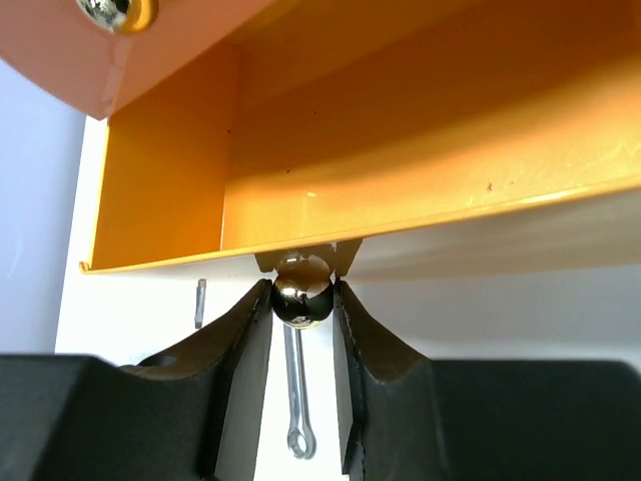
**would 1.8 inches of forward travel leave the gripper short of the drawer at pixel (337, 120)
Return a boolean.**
true

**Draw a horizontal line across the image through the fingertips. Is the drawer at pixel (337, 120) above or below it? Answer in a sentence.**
The drawer at pixel (337, 120) appears above the fingertips in the image.

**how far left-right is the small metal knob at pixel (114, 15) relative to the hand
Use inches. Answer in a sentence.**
The arm's lateral step to align the jaws with the small metal knob at pixel (114, 15) is 1.9 inches left.

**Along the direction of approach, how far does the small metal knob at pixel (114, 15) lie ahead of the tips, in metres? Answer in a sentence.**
Projected onto the approach axis, the distance from the fingertips to the small metal knob at pixel (114, 15) comes to 0.029 metres.

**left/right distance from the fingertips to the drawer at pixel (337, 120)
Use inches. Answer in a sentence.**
The side-to-side move that centers the gripper on the drawer at pixel (337, 120) is 0.5 inches right.

